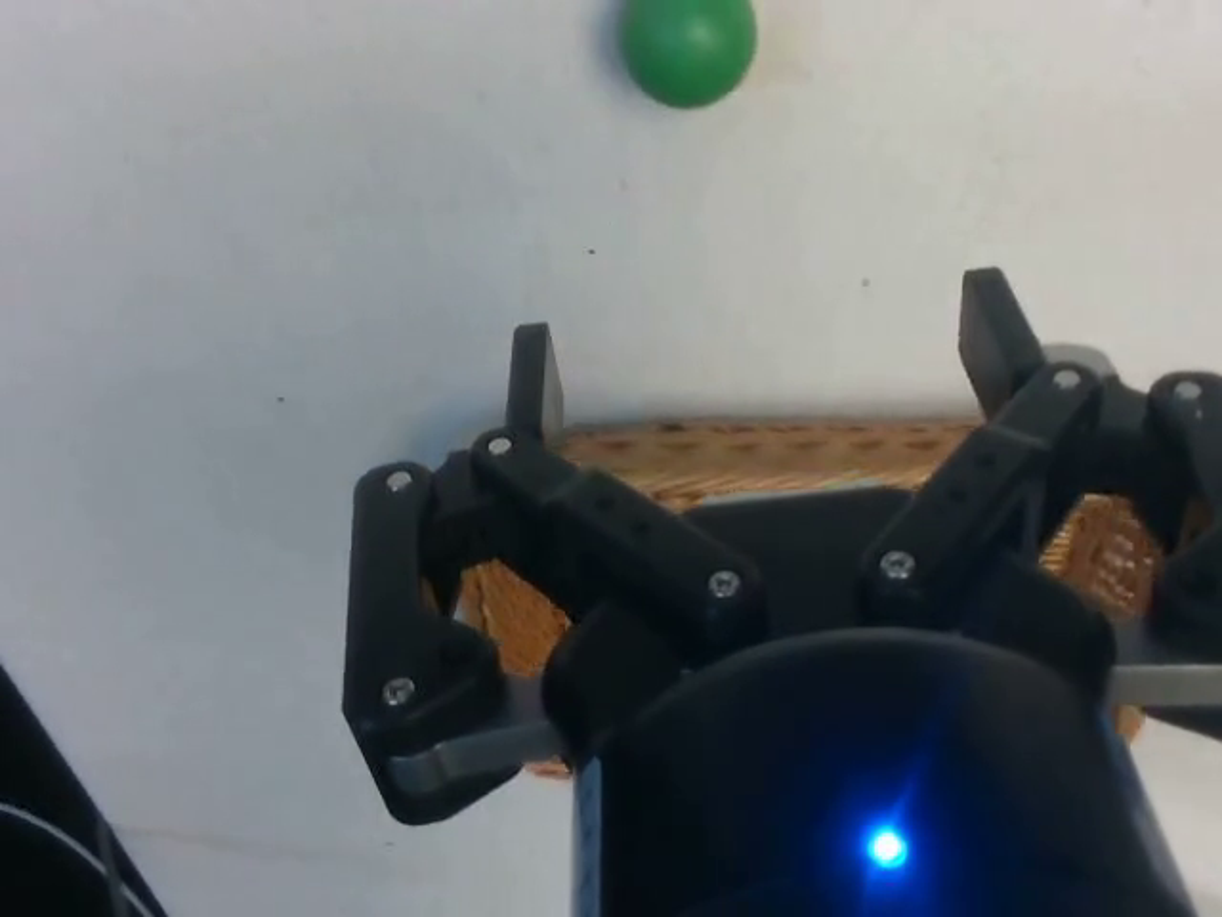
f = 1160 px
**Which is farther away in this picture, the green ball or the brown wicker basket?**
the brown wicker basket

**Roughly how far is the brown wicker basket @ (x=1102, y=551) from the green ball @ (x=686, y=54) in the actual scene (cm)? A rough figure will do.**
30 centimeters

